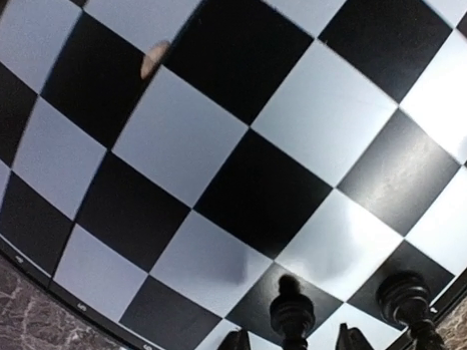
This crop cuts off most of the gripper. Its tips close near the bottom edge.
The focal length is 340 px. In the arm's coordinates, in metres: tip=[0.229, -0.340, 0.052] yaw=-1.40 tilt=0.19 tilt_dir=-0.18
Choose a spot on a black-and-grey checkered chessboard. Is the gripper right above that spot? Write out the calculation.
Black-and-grey checkered chessboard: at (311, 134)
Spot straight below the gripper: (290, 307)
Offset right in the image ≈ 0.007 m
Offset up in the image ≈ 0.058 m
Image right, in the arm's axes = (cos(yaw), sin(yaw)) = (cos(-1.40), sin(-1.40)) = (0.170, -0.985)
Image up, in the arm's axes = (-sin(yaw), cos(yaw)) = (0.985, 0.170)
Move = offset right × image right + offset up × image up = 0.007 × (0.170, -0.985) + 0.058 × (0.985, 0.170) = (0.058, 0.003) m
Goal = tip + move = (0.229, -0.340) + (0.058, 0.003) = (0.287, -0.337) m
Distance to move = √(0.058² + 0.003²) = 0.058 m
Lined up (within 0.02 m)? 0.058 ≥ 0.02, so no
